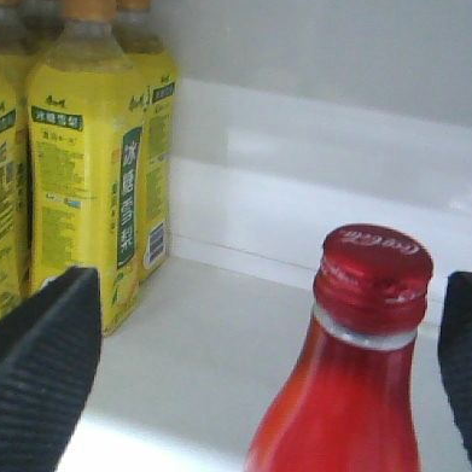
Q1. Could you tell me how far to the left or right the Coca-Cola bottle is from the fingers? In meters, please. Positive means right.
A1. +0.016

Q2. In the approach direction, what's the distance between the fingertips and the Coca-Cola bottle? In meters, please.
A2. 0.016

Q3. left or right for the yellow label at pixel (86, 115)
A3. left

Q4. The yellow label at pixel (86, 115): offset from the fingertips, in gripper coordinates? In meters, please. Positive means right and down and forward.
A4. [-0.103, +0.023, +0.218]

